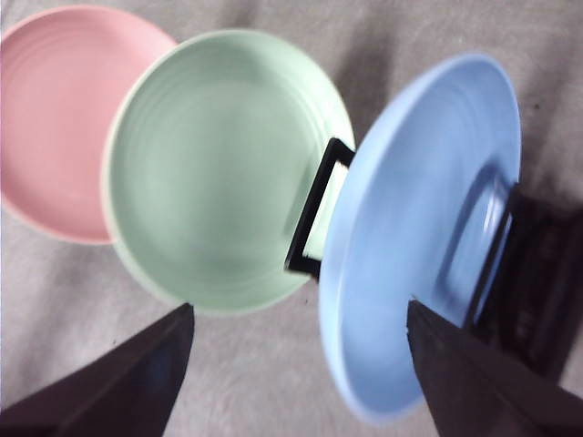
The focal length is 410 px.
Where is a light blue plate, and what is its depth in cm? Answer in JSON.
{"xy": [432, 177], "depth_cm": 22.9}
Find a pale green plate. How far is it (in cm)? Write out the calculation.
Location: (221, 131)
Endpoints: (176, 299), (267, 34)
Apparent size = √((267 - 176)² + (299 - 34)²) = 280 px
True size ≈ 18.9 cm
Depth = focal length × true size / apparent size = 410 × 18.9 / 280 = 27.7 cm
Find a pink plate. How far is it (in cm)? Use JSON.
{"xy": [74, 59], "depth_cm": 35.2}
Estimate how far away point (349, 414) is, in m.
0.33
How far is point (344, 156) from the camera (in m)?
0.32
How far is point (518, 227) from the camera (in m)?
0.29
